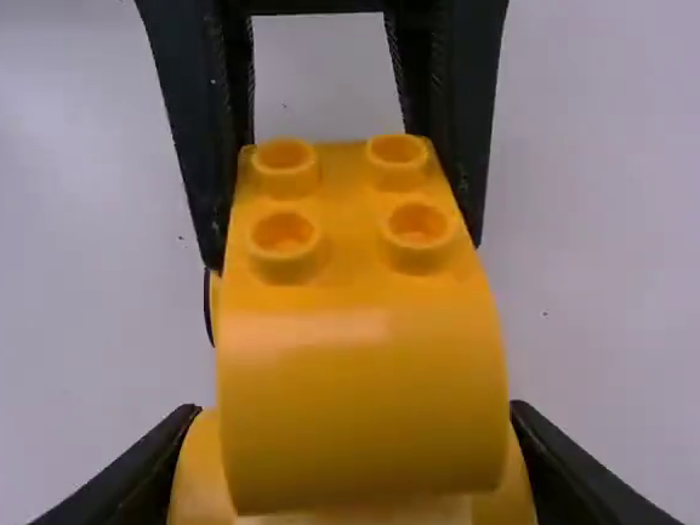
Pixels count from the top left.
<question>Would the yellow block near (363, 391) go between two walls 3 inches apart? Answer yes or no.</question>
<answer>yes</answer>
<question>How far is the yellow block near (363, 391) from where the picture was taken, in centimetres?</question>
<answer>5.5 centimetres</answer>
